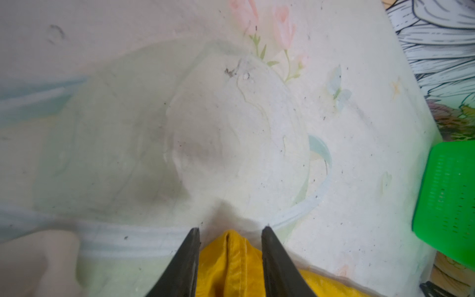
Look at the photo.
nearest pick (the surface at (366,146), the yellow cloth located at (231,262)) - The yellow cloth located at (231,262)
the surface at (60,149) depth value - 3 inches
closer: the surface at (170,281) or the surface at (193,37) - The surface at (170,281)
